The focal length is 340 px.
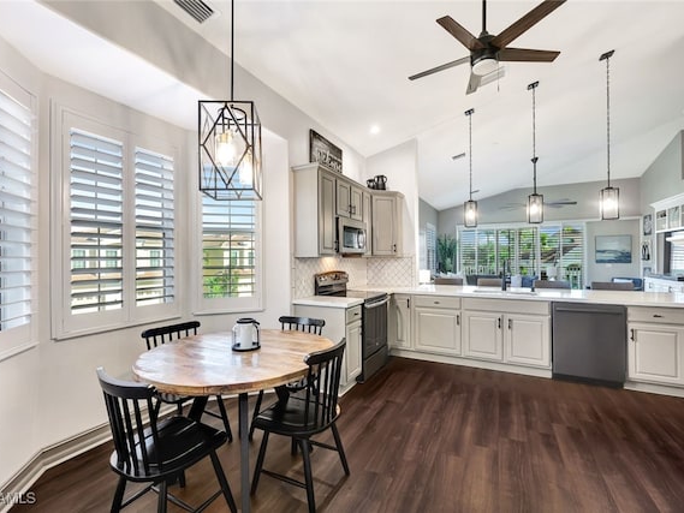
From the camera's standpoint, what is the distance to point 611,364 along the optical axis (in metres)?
3.45

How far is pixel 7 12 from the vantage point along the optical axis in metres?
1.69

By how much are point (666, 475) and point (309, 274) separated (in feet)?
10.4

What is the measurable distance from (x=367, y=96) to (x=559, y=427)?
11.6 feet

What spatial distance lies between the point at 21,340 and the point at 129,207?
1.13m

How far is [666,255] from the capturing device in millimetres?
7150

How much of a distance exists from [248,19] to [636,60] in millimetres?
4301

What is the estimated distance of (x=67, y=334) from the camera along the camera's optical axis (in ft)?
7.52

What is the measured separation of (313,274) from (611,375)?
127 inches

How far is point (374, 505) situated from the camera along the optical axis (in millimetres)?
1869

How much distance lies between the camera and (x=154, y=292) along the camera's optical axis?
9.32 feet

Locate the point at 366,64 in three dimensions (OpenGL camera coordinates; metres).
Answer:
(0.22, 1.74, -3.10)

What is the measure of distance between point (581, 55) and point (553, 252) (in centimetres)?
686

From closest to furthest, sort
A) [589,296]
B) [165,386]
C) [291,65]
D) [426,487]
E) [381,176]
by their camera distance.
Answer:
[165,386]
[426,487]
[291,65]
[589,296]
[381,176]

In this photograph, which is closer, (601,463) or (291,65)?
(601,463)

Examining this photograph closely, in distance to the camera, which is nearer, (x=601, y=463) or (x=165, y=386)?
(x=165, y=386)

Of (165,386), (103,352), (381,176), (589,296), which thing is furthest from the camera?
(381,176)

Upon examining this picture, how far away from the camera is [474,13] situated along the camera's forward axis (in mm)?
2638

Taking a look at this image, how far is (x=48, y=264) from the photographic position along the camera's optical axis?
221cm

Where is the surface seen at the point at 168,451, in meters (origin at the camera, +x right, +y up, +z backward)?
(-0.82, -0.92, -1.61)

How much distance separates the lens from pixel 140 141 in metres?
2.75

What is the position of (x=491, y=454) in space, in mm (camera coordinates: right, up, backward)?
(1013, -1350, -2337)

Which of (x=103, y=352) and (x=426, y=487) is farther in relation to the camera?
(x=103, y=352)
